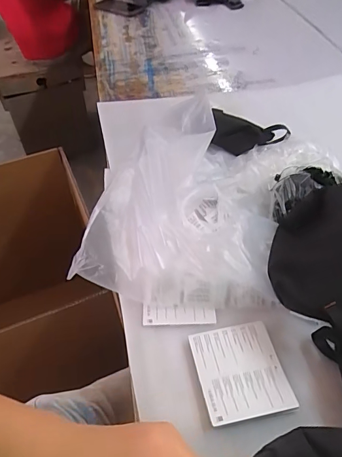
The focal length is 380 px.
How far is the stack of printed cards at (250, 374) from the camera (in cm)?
40.5
